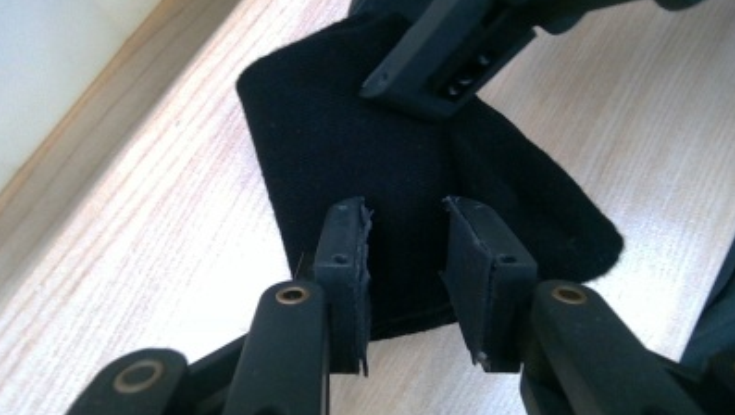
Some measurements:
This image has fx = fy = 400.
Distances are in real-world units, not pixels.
the spot at (230, 156) to the spot at (648, 86) dist:
159 mm
the spot at (230, 156) camera depth:
140 mm
the spot at (384, 219) compared to the spot at (656, 41), nearer:
The spot at (384, 219)
